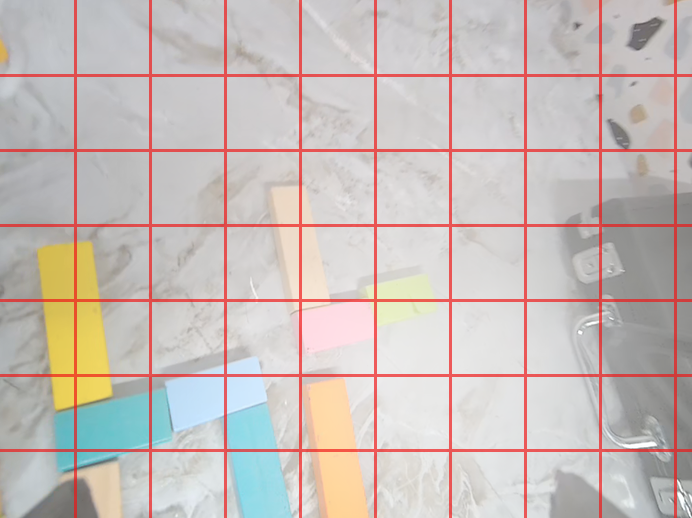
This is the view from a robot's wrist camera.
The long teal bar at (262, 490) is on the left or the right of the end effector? Easy: left.
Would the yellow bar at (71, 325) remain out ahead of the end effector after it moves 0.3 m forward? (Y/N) N
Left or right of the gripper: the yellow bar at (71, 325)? That's left.
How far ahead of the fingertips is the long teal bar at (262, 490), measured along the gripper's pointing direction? Estimated 0.126 m.
